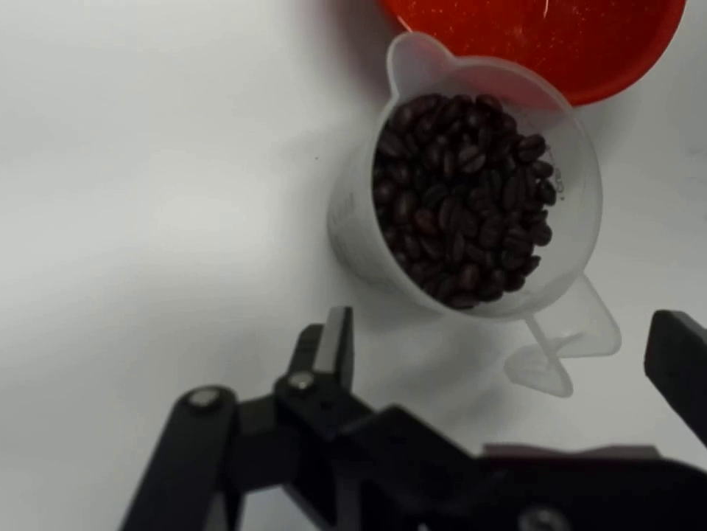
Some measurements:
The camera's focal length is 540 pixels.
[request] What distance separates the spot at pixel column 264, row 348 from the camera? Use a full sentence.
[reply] The spot at pixel column 264, row 348 lies at roughly 234 mm from the camera.
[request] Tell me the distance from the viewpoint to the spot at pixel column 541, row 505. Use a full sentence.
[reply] Relative to the camera, the spot at pixel column 541, row 505 sits at a depth of 73 mm.
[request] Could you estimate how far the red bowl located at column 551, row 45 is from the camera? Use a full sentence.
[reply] The camera's distance to the red bowl located at column 551, row 45 comes out to 264 mm.
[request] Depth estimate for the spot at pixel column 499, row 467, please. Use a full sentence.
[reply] Measured from the camera, the spot at pixel column 499, row 467 is 87 mm away.
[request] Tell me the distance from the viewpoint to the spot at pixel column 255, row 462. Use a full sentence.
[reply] From where the picture was taken, the spot at pixel column 255, row 462 is about 112 mm away.
